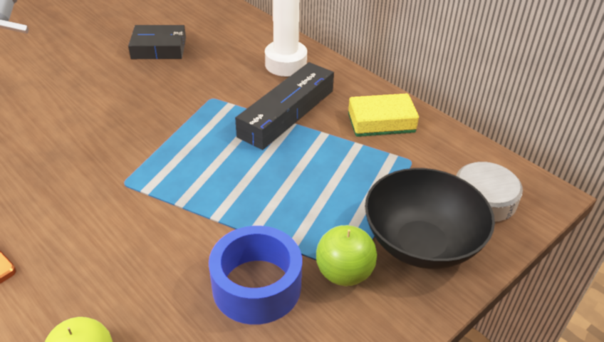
- more distant: the box at (157, 42) or the sponge at (382, 115): box
- point-to-point distance the can at (494, 187)–the box at (157, 42) (centimeters): 61.2
- the can at (494, 187) depth (from camera) (centimeters): 76.2
- camera-to-pixel (135, 40) distance (centimeters): 102.9
